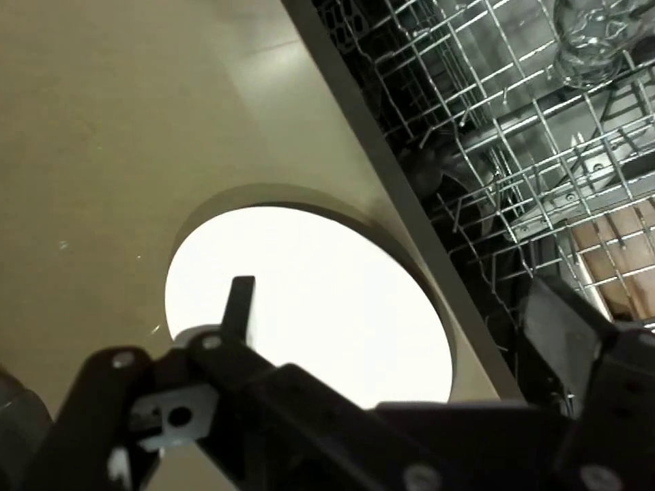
Question: How far away from the viewer does point (x=286, y=67) sit in cm? Roughly is fine. Reply in plain English.
Answer: From where the picture was taken, point (x=286, y=67) is about 27 cm away.

Question: Find the white plate. Give the pixel, then the depth in cm.
Answer: (x=333, y=301), 31 cm

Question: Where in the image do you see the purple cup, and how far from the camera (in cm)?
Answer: I can't tell, because I don't see any purple cup.

Question: What's the 3D distance point (x=207, y=264) to point (x=585, y=230) in cm? Roughly is fine. Reply in plain English.
Answer: A string stretched from point (x=207, y=264) to point (x=585, y=230) would measure 46 cm.

